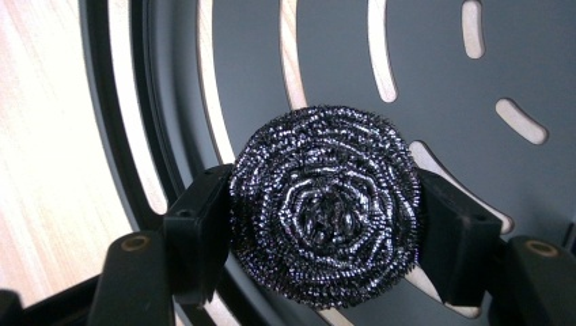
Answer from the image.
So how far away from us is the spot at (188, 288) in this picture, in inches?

2.6 in

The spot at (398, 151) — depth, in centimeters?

6.9 cm

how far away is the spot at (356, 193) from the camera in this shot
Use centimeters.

6.7 cm

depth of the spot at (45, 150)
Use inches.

6.2 in

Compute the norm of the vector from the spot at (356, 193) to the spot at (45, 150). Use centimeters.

17.1 cm

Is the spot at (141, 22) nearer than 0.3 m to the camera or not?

yep

